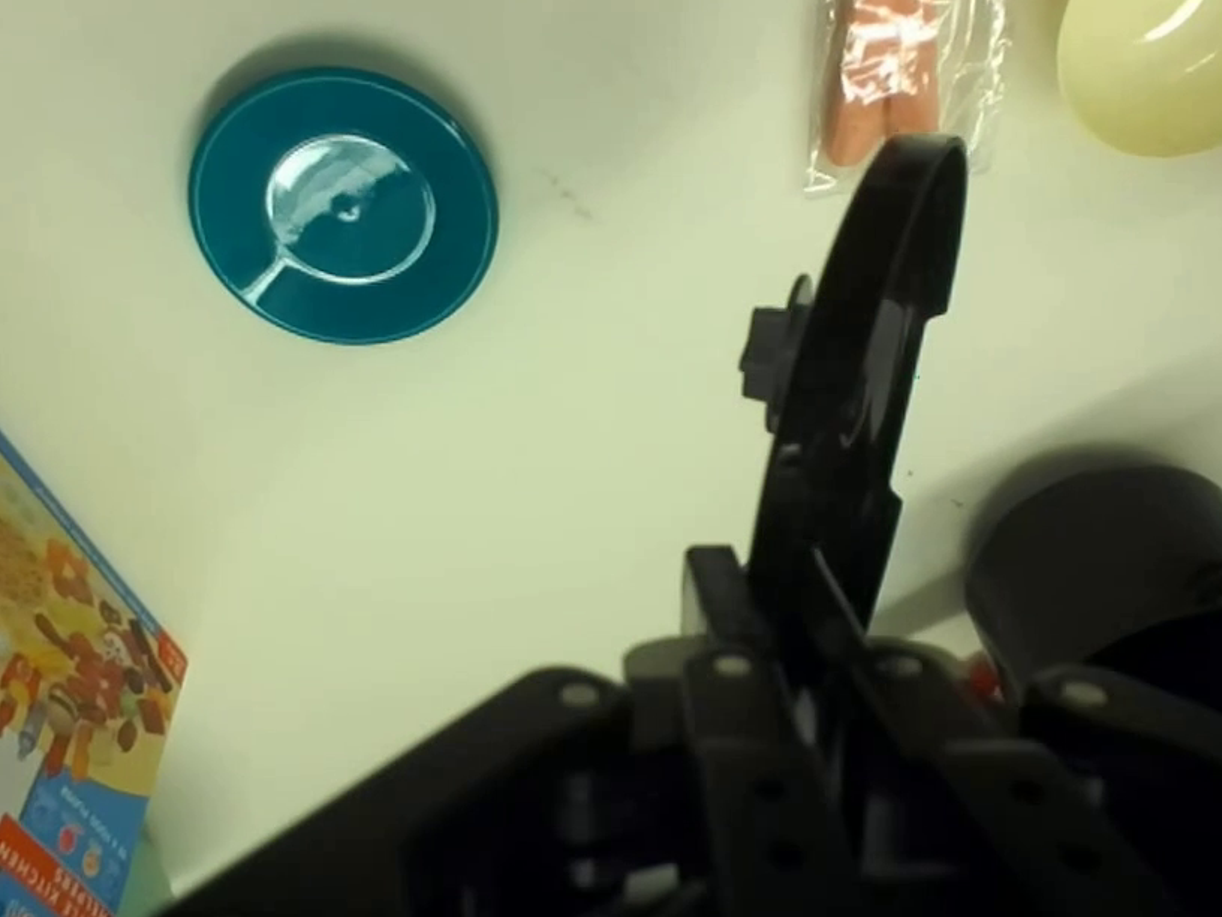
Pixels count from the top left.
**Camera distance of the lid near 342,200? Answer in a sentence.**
Looking through the camera, the lid near 342,200 is about 35.6 cm away.

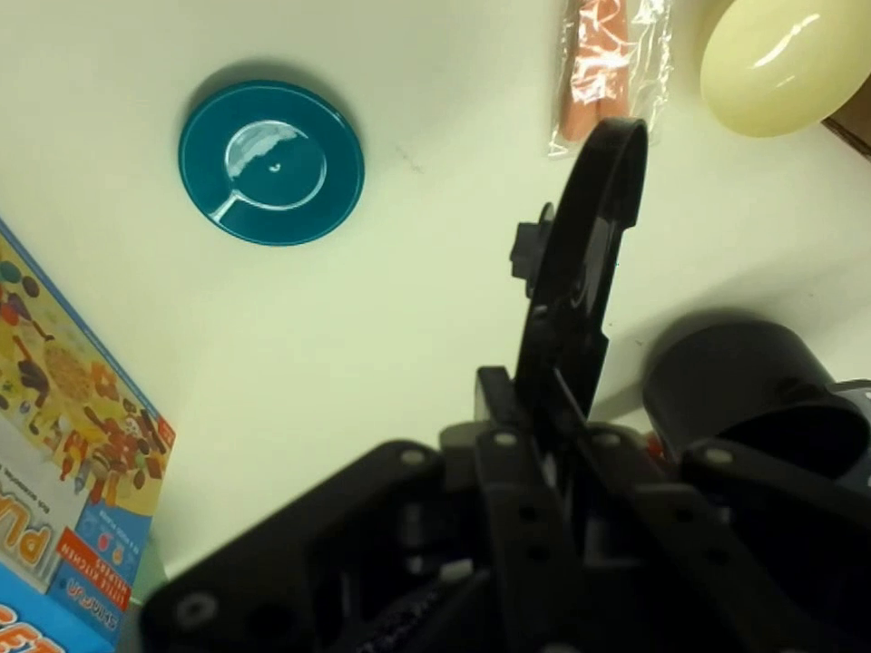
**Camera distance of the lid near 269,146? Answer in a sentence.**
Looking through the camera, the lid near 269,146 is about 35.3 cm away.

